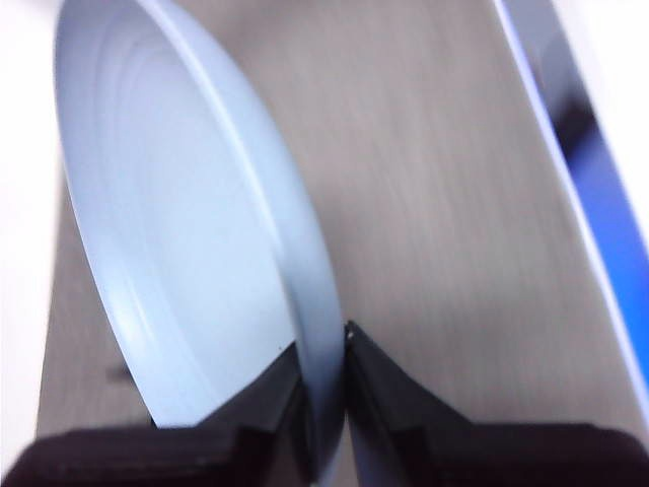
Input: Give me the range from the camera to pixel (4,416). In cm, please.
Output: 65.8 centimeters.
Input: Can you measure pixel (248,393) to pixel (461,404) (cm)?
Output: 26.3 centimeters.
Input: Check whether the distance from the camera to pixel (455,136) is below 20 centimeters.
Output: No.
